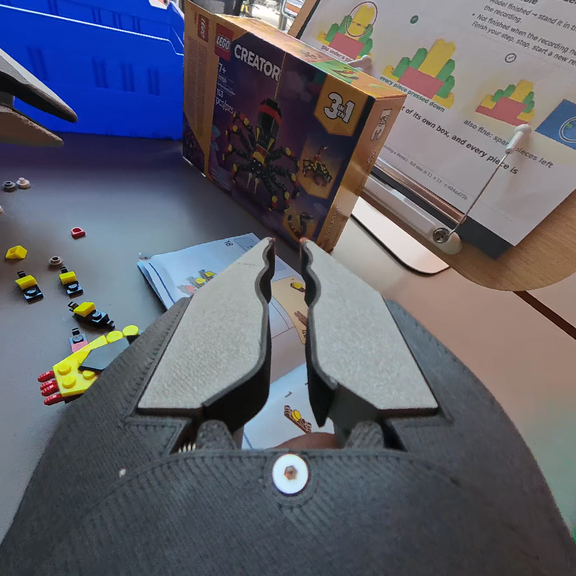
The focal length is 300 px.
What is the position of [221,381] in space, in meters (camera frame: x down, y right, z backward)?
(0.021, -0.016, -0.071)

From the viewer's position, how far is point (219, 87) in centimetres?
24.4

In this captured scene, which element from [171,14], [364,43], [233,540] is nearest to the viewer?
[233,540]

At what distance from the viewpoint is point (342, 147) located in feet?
0.64

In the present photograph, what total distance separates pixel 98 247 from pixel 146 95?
18.7 cm

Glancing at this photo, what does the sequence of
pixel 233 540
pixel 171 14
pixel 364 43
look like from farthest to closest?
pixel 171 14 > pixel 364 43 > pixel 233 540

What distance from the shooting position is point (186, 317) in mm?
88

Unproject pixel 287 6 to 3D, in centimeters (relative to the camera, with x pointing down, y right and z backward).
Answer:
(-429.2, -1.7, -425.6)

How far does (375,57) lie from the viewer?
25.6cm

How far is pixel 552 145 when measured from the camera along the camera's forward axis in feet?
0.65

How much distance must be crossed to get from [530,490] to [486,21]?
0.30 m

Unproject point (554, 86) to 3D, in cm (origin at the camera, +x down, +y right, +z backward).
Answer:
(-13.9, 18.3, -19.5)

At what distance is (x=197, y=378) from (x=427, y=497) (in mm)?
50

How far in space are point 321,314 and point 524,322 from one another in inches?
12.01

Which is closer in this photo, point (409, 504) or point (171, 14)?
point (409, 504)

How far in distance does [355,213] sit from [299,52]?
18.0 centimetres

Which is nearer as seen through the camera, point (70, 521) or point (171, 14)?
point (70, 521)

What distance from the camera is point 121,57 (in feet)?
0.87

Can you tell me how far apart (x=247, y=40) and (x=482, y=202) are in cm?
21.2

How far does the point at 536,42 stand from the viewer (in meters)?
0.20

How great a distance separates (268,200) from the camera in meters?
0.27

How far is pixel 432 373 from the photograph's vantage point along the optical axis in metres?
0.07
